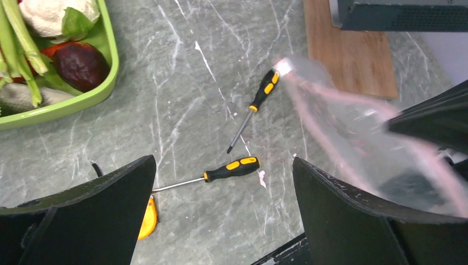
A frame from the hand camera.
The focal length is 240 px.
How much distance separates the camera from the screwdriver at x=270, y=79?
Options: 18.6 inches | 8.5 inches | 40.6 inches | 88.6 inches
18.6 inches
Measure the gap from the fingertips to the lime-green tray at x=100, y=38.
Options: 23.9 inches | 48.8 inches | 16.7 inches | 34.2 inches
16.7 inches
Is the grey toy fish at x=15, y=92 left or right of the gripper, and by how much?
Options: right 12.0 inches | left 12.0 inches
left 12.0 inches
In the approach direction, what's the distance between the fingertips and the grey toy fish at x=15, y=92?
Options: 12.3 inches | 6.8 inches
6.8 inches
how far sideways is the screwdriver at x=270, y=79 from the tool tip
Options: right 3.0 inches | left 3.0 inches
right 3.0 inches
